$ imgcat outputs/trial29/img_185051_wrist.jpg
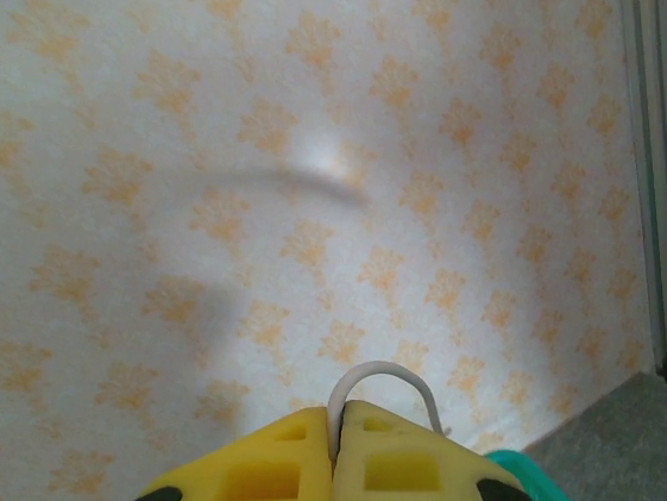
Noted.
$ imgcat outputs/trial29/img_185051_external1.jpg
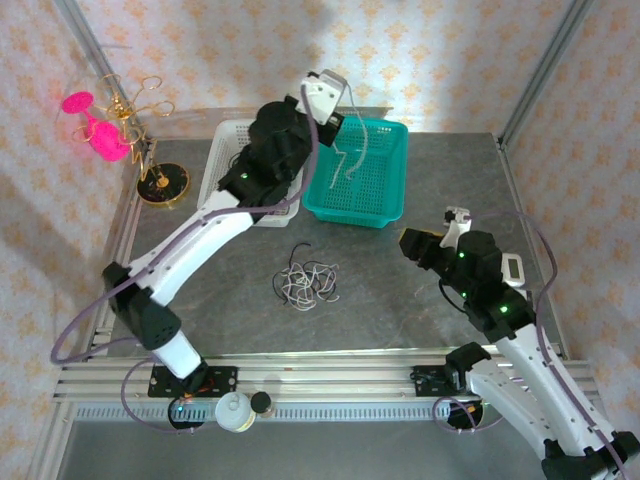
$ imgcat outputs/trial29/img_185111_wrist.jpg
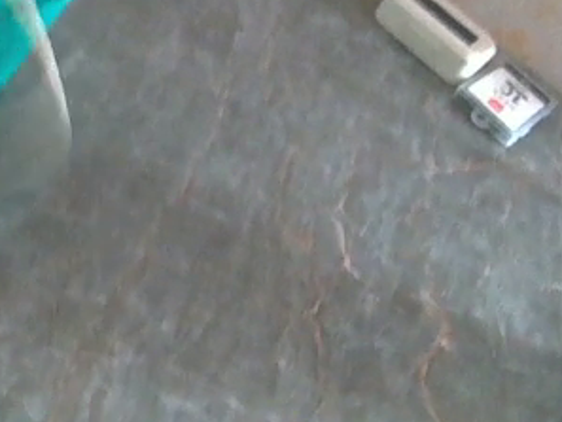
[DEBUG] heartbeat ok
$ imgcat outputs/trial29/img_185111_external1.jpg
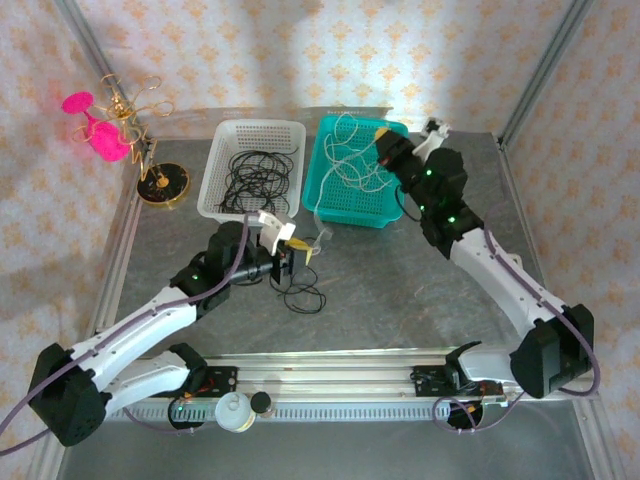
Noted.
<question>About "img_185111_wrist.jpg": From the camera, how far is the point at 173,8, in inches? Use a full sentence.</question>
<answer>From the lens, the point at 173,8 is about 19.0 inches away.</answer>
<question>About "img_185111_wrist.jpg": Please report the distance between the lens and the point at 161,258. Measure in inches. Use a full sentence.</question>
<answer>Along the camera's viewing axis, the point at 161,258 is 14.1 inches out.</answer>
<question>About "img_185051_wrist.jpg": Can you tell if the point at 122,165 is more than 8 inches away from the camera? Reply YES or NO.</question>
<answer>YES</answer>
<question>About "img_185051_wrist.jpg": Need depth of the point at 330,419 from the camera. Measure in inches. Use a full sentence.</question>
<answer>The range from the camera to the point at 330,419 is 3.3 inches.</answer>
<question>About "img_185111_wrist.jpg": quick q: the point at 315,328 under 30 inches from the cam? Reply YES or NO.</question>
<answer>YES</answer>
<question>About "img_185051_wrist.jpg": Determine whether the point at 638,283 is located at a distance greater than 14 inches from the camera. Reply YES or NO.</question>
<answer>YES</answer>
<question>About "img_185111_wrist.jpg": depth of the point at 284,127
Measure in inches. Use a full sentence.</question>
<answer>The camera sees the point at 284,127 at a depth of 18.2 inches.</answer>
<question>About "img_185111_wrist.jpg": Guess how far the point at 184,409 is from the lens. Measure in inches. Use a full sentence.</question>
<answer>The point at 184,409 has a depth from the camera of 12.5 inches.</answer>
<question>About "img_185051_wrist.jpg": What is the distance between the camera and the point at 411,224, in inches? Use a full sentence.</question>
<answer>The point at 411,224 sits 20.8 inches from the camera.</answer>
